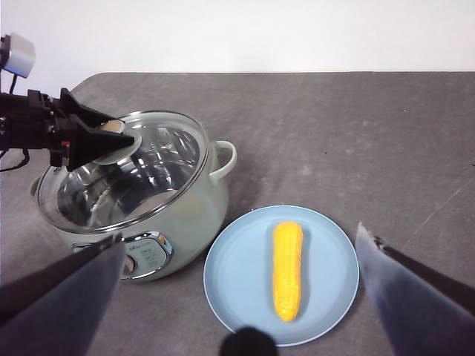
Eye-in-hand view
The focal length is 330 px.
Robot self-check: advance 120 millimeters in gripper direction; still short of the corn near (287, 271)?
yes

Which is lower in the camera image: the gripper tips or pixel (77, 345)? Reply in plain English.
In the camera image, pixel (77, 345) appears lower than the gripper tips.

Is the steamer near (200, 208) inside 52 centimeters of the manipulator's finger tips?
yes

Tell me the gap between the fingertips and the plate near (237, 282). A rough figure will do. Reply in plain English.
The distance from the fingertips to the plate near (237, 282) is 33 centimeters.

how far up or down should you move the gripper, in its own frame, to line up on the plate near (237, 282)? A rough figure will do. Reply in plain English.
The up/down offset of the plate near (237, 282) from the tool axis, in the gripper's own frame, is 22 centimeters down.

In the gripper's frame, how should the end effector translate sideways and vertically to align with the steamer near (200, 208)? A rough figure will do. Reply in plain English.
The sideways and vertical offset from the gripper's axis to the steamer near (200, 208) is 5 centimeters to the left and 12 centimeters down.

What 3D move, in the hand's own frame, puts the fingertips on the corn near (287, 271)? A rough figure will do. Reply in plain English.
Using the gripper's own axes, the move from the fingertips to the corn near (287, 271) is 5 centimeters to the right, 18 centimeters down and 23 centimeters forward.

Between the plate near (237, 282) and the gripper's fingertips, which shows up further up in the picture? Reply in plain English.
In the picture, the gripper's fingertips appear further up.

